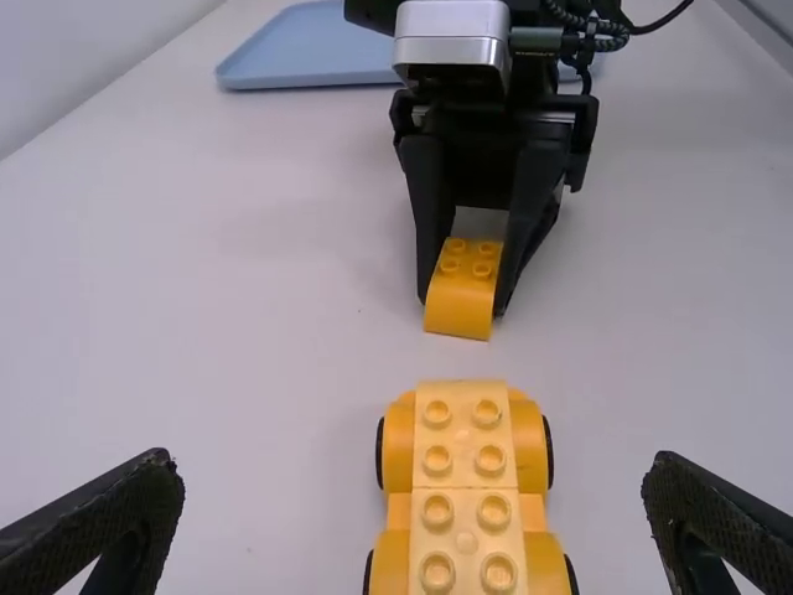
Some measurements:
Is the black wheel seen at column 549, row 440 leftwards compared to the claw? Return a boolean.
False
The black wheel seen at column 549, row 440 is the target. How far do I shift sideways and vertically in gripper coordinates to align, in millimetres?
50 to the right, then 46 down
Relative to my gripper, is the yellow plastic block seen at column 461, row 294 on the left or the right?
right
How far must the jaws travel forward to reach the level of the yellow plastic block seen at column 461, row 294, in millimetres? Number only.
136
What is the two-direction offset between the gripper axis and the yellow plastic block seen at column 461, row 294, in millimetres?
25 to the right, then 24 down
